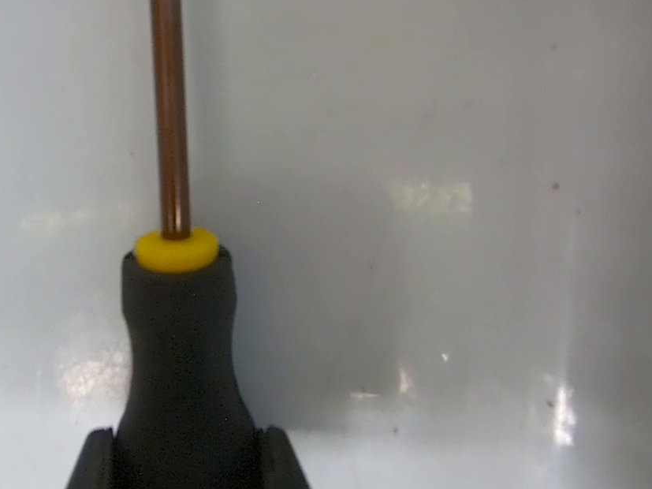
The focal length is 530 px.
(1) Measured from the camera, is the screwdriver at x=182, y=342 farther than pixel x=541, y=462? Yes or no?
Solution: No
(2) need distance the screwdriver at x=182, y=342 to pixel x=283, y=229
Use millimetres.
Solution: 27 millimetres
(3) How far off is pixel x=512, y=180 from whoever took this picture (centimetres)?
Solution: 9.8 centimetres
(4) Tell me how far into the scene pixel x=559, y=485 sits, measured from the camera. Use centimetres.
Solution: 12.0 centimetres
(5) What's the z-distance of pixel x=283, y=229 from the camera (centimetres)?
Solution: 9.8 centimetres
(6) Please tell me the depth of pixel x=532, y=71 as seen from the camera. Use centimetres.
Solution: 9.1 centimetres
